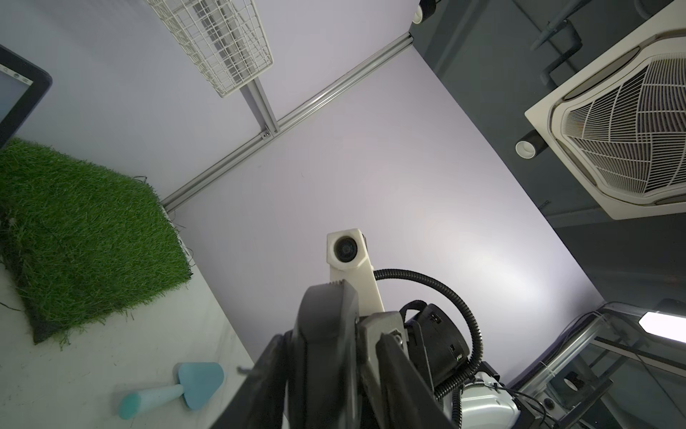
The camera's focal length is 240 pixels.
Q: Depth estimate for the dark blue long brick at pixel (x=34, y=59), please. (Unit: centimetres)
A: dark blue long brick not visible
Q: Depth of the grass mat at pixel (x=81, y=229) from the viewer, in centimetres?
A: 37.0 cm
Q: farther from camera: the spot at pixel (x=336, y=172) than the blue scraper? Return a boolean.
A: true
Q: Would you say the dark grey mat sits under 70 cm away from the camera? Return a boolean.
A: dark grey mat not visible
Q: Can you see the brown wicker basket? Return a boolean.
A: false
